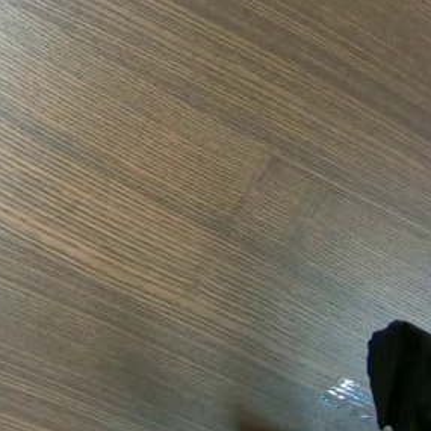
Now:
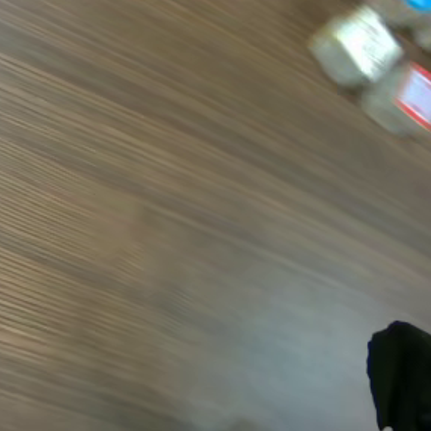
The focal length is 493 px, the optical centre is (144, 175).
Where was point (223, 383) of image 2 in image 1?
[337, 347]
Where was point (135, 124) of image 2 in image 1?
[268, 66]
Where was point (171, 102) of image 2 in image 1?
[309, 43]
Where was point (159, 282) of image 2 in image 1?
[280, 235]
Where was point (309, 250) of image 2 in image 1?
out of view
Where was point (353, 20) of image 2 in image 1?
out of view
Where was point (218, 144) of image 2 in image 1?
[356, 93]
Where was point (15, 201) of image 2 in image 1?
[140, 139]
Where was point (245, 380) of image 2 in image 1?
[362, 347]
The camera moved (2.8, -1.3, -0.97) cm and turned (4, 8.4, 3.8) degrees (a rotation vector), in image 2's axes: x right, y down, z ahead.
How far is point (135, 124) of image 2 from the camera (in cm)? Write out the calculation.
Same point in image 1: (268, 66)
Lens distortion: small
Corrected for the turn = (268, 66) rotated by (-4, -8.4, -3.8) degrees = (186, 99)
Disparity in x = 186 - 135 = 51 px
Pixels from centre = 186 - 144 = 42 px
Depth = (focal length * move right - pixels from centre * move ahead) / disparity = (493 * 2.8 - 42 * (-0.97)) / 51 = (1380.4 - (-40.74)) / 51 = 1421.14 / 51 = 27.9 cm
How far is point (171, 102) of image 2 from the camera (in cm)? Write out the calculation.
Same point in image 1: (309, 43)
Lens distortion: small
Corrected for the turn = (309, 43) rotated by (-4, -8.4, -3.8) degrees = (222, 76)
Disparity in x = 222 - 171 = 51 px
Pixels from centre = 222 - 144 = 78 px
Depth = (focal length * move right - pixels from centre * move ahead) / disparity = (493 * 2.8 - 78 * (-0.97)) / 51 = (1380.4 - (-75.66)) / 51 = 1456.06 / 51 = 28.6 cm
